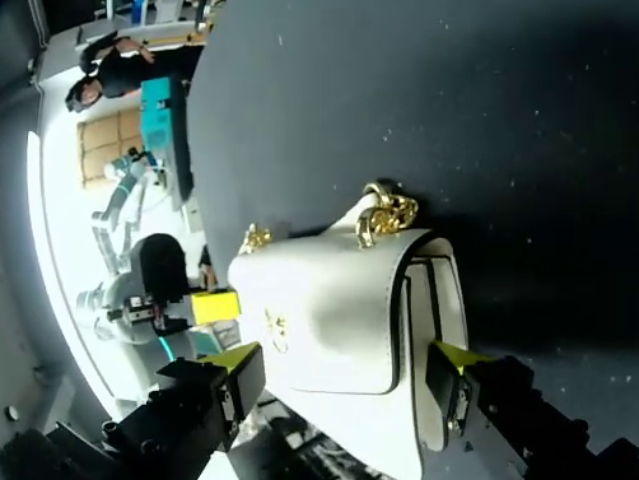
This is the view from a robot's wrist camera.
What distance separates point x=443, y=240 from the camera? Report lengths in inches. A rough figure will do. Point x=443, y=240 sits about 4in away.
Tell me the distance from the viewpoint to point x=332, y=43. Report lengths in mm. It's 138mm away.
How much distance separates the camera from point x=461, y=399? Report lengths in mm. 66mm from the camera.
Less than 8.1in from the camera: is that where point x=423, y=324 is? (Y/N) Y.
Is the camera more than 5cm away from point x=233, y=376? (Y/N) Y.
